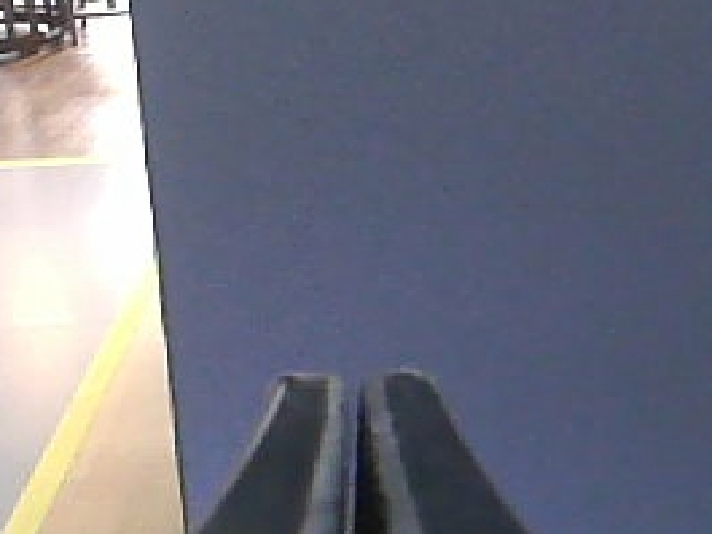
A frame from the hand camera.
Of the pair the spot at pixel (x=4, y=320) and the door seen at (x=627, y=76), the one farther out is the spot at pixel (x=4, y=320).
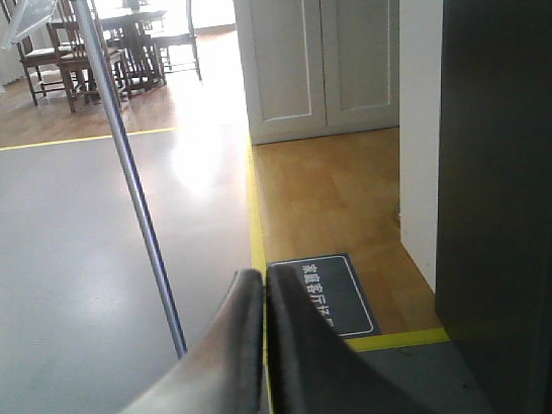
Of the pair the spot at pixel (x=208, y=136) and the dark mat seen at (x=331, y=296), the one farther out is the spot at pixel (x=208, y=136).
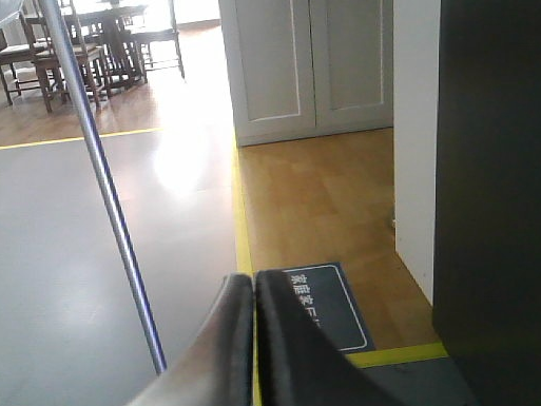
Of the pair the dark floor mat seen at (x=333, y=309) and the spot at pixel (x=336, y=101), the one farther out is the spot at pixel (x=336, y=101).
